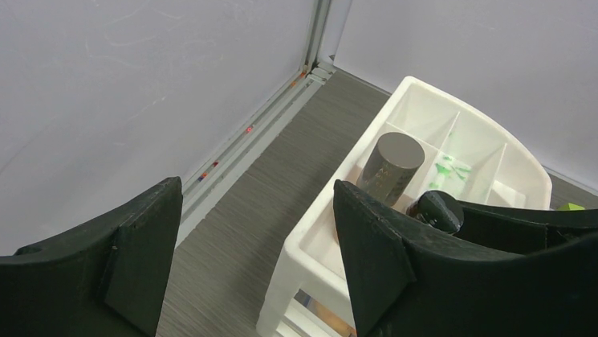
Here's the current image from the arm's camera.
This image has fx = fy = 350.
How far forward is the white drawer organizer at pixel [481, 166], measured from the fingertips along where the gripper points? No need to be exact. Tell me briefly. Approximately 0.12 m.
How far is the white drawer organizer laterally from where the fingertips are? No need to be exact. Tell me briefly. Just about 0.22 m to the right.
